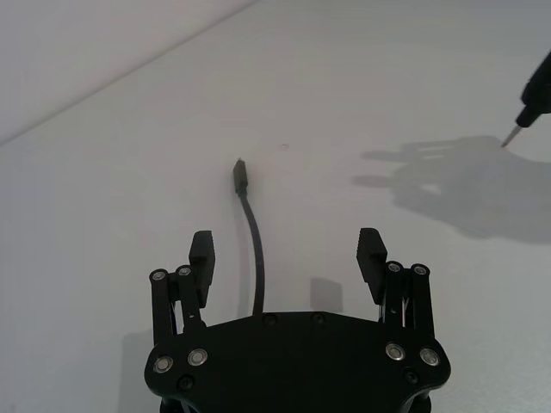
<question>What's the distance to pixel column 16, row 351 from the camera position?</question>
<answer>19.4 centimetres, roughly.</answer>
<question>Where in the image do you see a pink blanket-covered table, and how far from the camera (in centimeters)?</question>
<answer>There isn't a pink blanket-covered table in this view.</answer>
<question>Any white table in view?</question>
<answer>Yes</answer>
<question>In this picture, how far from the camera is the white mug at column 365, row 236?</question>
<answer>This photo doesn't show any white mug.</answer>
